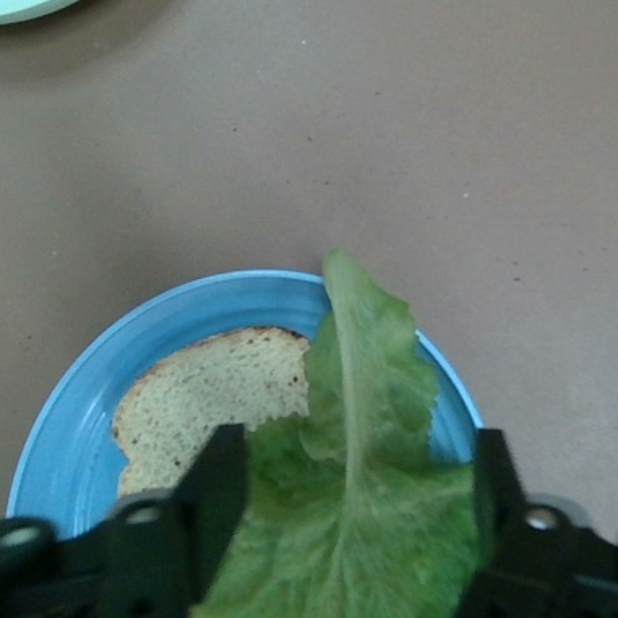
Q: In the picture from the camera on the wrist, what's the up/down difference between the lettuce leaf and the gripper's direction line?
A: 58 millimetres down
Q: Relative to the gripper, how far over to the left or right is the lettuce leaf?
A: 5 millimetres left
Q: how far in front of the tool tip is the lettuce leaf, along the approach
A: 62 millimetres
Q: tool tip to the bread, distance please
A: 121 millimetres
